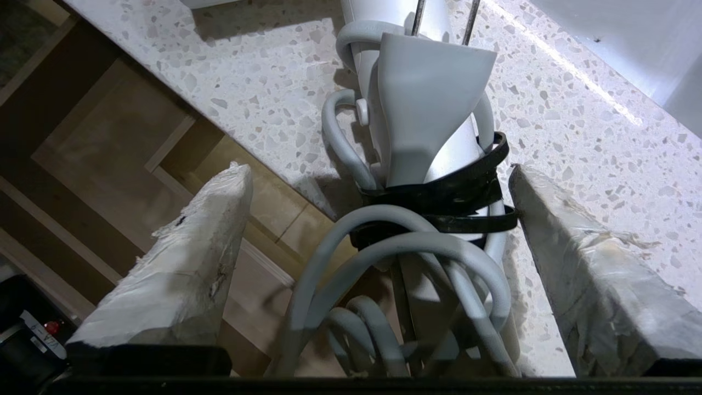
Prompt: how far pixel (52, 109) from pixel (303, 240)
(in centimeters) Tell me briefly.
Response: ~52.3 cm

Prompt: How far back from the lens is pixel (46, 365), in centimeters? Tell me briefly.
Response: 71.4 cm or so.

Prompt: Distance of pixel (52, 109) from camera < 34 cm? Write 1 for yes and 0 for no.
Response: 0

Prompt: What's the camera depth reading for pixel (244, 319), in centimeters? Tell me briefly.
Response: It's 68.1 cm away.

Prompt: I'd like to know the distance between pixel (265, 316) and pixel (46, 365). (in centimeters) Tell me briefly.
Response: Just about 47.2 cm.

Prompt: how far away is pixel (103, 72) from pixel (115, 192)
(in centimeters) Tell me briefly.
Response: roughly 23.3 cm

